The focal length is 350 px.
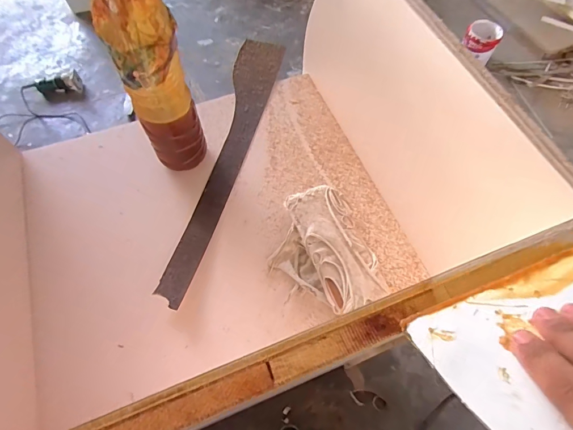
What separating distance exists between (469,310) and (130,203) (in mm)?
515

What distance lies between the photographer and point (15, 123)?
1.83m

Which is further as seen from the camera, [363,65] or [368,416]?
[368,416]

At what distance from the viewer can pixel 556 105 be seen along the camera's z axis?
1926 millimetres

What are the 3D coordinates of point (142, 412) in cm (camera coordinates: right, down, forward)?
(-8.2, 11.2, 20.1)

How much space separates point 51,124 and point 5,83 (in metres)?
0.48

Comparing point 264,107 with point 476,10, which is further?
point 476,10

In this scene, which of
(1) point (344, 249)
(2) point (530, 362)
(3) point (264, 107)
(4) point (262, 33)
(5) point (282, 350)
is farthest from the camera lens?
(4) point (262, 33)

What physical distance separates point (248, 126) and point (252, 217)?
19.1 cm

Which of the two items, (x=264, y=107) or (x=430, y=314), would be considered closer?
(x=430, y=314)

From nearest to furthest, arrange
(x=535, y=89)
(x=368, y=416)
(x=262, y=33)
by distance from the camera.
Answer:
1. (x=368, y=416)
2. (x=535, y=89)
3. (x=262, y=33)

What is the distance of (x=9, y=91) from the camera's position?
2155 mm

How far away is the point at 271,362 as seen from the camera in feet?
0.70

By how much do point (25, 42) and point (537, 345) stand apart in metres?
2.90

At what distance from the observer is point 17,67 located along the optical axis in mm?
2160

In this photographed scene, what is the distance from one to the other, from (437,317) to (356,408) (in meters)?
1.19

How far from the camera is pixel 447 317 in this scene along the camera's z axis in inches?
8.68

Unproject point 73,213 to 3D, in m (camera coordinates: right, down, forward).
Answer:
(-0.330, -0.002, 0.547)

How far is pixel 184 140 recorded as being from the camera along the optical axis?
539 millimetres

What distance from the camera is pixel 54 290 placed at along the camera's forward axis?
50.6cm

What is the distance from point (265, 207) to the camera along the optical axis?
572mm

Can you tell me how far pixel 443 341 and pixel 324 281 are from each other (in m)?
0.28

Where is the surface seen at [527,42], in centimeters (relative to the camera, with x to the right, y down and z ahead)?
(148.2, -106.3, 217.5)
